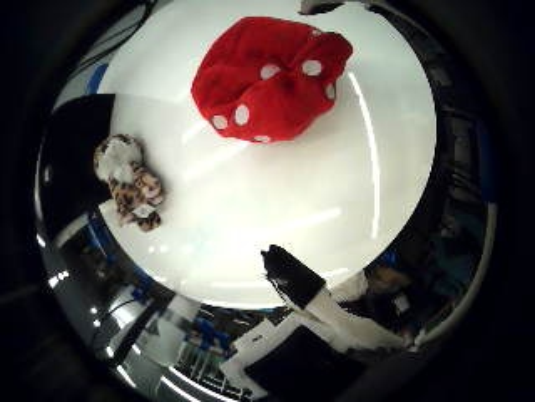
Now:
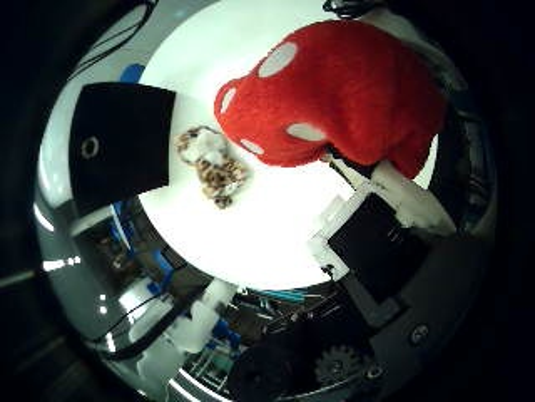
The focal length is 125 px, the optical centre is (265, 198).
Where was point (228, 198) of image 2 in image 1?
[154, 217]
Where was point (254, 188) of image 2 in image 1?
[177, 206]
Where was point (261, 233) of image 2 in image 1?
[198, 257]
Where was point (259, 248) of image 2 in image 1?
[202, 272]
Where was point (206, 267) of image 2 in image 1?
[164, 283]
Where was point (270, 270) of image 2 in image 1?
[221, 293]
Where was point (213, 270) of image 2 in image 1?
[171, 286]
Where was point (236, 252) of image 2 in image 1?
[182, 272]
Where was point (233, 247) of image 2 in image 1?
[178, 267]
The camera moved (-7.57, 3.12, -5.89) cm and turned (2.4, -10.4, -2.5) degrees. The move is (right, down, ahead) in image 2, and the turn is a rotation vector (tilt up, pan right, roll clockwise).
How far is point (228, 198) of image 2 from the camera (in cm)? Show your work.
In image 1: (154, 217)
Lens distortion: too large to triangulate
Estimated depth ≈ 25.3 cm
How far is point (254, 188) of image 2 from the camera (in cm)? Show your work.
In image 1: (177, 206)
Lens distortion: too large to triangulate
Estimated depth ≈ 23.3 cm
